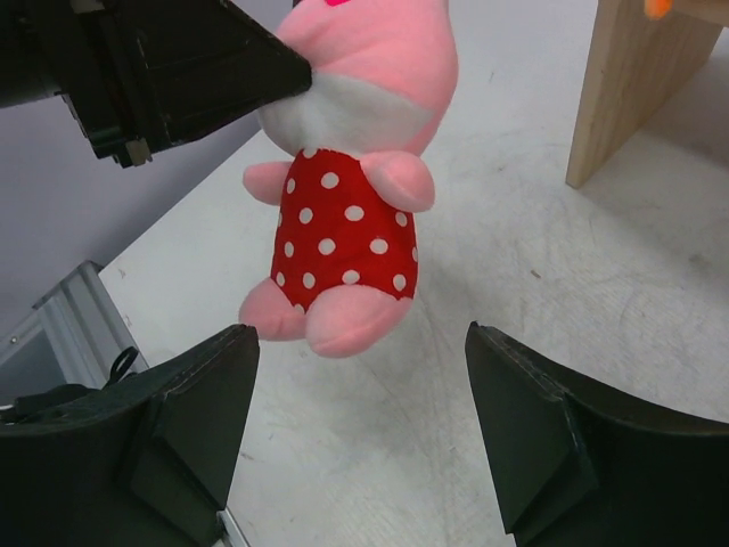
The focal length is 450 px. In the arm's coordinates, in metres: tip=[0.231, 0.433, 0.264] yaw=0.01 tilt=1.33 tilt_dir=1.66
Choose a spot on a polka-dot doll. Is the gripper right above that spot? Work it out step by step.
Polka-dot doll: at (337, 290)
Where the gripper would land: (453, 425)
Offset right in the image ≈ -0.023 m
Offset up in the image ≈ 0.034 m
Image right, in the arm's axes = (cos(yaw), sin(yaw)) = (cos(0.01), sin(0.01)) = (1.000, 0.010)
Image up, in the arm's axes = (-sin(yaw), cos(yaw)) = (-0.010, 1.000)
Move = offset right · image right + offset up · image up = -0.023 · (1.000, 0.010) + 0.034 · (-0.010, 1.000) = (-0.023, 0.034) m
Target = tip + move = (0.231, 0.433) + (-0.023, 0.034) = (0.208, 0.467) m
Distance to move = √((-0.023)² + 0.034²) = 0.041 m
Lined up (within 0.02 m)? 0.041 ≥ 0.02, so no
